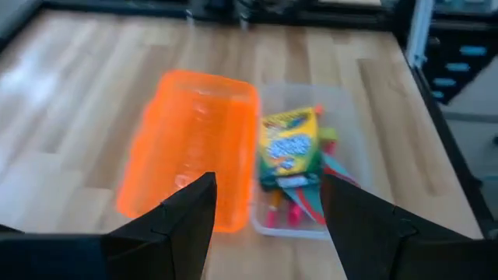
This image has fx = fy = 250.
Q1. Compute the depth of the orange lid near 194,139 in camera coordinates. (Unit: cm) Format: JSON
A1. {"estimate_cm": 35.5}

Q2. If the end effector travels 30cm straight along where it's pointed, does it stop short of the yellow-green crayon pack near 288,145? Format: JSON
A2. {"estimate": false}

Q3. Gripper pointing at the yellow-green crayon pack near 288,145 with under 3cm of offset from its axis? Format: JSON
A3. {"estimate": false}

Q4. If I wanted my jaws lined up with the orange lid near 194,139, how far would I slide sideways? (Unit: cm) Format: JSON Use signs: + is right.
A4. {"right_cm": -8.9}

